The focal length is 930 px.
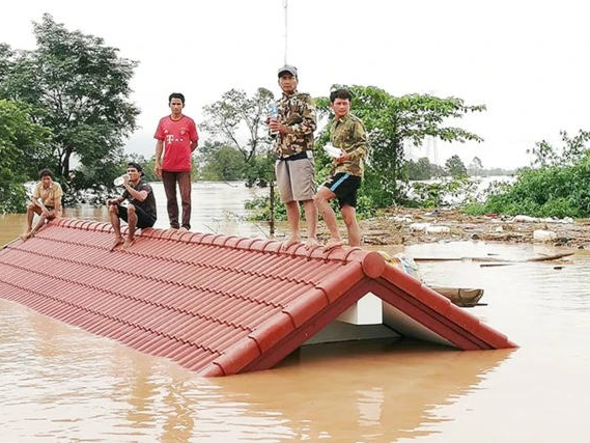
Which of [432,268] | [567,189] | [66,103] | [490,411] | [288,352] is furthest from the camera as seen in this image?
[66,103]

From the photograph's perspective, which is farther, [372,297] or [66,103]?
[66,103]

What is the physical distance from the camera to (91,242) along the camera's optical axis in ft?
40.5

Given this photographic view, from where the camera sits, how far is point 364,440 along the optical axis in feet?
17.2

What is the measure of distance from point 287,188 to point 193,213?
27603mm

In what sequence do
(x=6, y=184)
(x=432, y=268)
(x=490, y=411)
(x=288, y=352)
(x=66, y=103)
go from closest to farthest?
(x=490, y=411) → (x=288, y=352) → (x=432, y=268) → (x=6, y=184) → (x=66, y=103)

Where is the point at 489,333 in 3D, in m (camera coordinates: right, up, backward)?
(1.66, -0.95, -7.94)

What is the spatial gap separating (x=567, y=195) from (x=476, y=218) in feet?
12.7

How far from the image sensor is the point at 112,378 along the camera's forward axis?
697 cm

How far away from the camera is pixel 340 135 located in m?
8.53

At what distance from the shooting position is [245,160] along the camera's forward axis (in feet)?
199

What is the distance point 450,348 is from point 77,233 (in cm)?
693

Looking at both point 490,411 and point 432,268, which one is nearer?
point 490,411

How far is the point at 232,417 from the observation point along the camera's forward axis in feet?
18.9

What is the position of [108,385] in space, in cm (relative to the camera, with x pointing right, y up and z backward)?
(-135, -118, -672)

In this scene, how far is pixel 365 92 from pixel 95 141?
52.8 feet

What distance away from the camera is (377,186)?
3285cm

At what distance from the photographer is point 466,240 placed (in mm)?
20854

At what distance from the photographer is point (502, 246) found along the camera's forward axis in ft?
62.8

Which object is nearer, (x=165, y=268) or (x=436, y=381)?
(x=436, y=381)

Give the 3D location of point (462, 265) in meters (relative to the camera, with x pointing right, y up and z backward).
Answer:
(2.79, -0.72, -15.53)

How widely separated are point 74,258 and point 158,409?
6513mm

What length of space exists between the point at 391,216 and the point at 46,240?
16.4m
